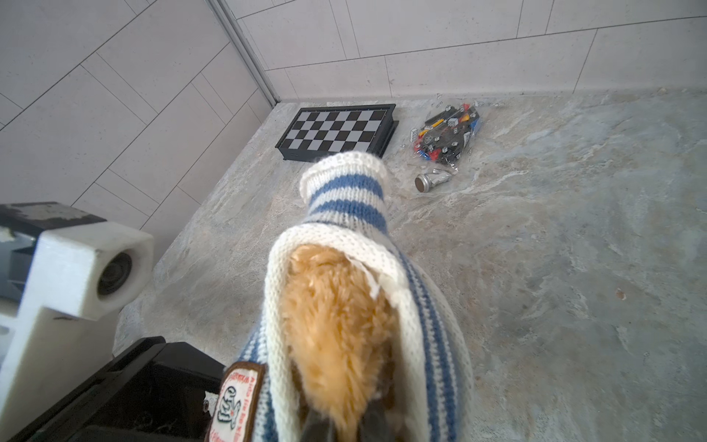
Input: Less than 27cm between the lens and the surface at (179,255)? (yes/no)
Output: No
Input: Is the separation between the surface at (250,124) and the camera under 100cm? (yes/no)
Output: Yes
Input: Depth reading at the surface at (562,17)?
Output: Roughly 35.9cm
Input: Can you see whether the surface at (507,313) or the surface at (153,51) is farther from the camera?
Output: The surface at (153,51)
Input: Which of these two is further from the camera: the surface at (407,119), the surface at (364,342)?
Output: The surface at (407,119)
